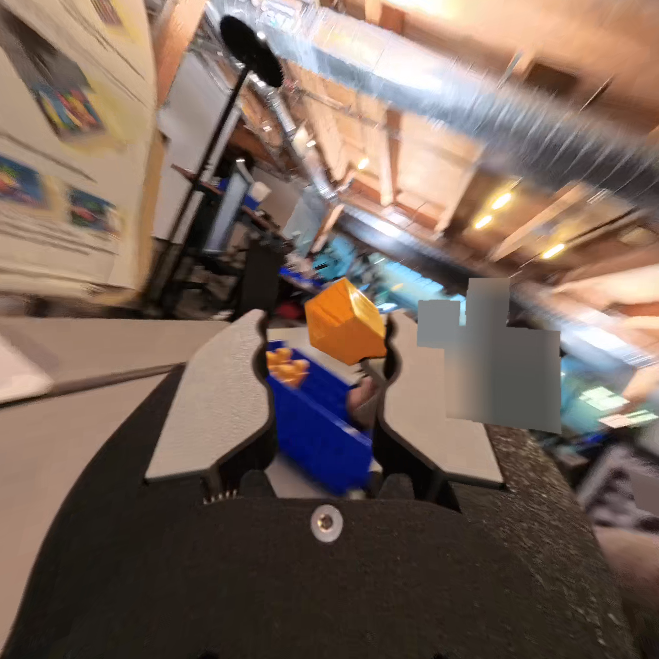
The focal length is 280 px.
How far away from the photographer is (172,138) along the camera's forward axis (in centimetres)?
448.1

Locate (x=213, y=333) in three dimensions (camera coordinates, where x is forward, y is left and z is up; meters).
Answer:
(0.739, 0.309, -0.010)

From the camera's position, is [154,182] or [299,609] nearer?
[299,609]

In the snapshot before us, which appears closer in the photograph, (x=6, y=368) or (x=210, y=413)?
(x=210, y=413)

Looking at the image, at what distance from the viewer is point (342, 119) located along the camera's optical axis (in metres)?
4.457

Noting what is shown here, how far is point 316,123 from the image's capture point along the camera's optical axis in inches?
172.76

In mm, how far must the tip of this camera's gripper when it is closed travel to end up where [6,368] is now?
403

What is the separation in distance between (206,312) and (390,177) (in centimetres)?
391.8

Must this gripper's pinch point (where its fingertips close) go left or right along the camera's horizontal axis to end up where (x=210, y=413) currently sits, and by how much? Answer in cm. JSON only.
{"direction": "left", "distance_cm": 3.1}

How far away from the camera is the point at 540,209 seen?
12.377 ft

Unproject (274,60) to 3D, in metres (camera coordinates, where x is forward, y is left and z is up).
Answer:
(1.558, 0.310, 1.517)

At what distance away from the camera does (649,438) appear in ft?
16.054

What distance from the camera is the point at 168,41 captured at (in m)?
2.148

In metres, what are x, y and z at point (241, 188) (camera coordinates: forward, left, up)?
(0.985, 0.312, 0.501)

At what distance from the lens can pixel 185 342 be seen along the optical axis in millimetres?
605

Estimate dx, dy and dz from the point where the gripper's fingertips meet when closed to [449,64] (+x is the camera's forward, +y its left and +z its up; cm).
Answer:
(186.8, -87.4, 192.5)

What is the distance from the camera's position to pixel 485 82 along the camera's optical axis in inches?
76.85

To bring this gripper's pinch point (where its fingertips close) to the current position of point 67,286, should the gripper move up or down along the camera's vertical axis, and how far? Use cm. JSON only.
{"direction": "up", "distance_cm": 3.3}

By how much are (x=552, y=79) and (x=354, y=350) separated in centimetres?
356.0

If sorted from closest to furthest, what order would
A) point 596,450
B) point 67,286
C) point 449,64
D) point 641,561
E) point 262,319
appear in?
point 262,319
point 67,286
point 641,561
point 596,450
point 449,64

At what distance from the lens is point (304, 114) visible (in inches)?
180.54

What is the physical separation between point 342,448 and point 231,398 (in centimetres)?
37.2

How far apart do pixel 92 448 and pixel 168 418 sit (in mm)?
312

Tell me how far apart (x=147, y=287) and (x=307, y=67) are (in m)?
2.504

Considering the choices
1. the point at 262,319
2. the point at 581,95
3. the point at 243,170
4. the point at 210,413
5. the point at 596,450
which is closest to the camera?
the point at 210,413

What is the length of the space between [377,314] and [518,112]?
2655 millimetres

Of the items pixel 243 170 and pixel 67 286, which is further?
pixel 243 170
